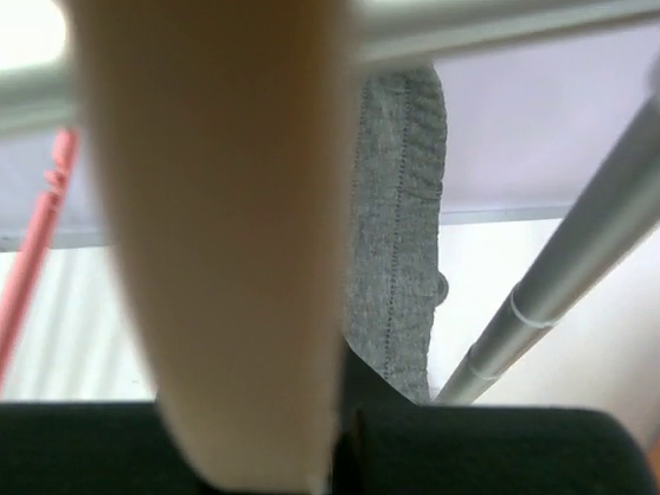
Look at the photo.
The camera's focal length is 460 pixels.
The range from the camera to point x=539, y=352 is 52.7 centimetres.
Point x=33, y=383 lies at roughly 53.0 centimetres from the camera.
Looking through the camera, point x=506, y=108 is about 47.2 centimetres away.
